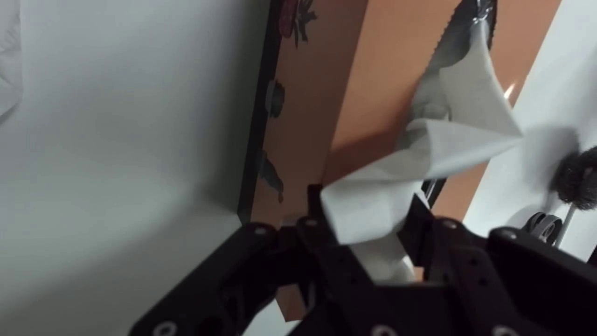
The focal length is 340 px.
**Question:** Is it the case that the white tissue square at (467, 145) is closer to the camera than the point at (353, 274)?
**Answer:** No

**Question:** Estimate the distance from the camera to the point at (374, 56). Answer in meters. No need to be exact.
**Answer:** About 0.14 metres

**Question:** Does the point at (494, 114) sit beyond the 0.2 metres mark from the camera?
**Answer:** No

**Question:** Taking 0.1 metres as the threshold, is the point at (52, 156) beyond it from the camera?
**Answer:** Yes

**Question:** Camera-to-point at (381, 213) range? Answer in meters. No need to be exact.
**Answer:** About 0.14 metres

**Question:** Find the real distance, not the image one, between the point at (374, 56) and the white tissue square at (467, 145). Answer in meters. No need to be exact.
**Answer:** About 0.05 metres

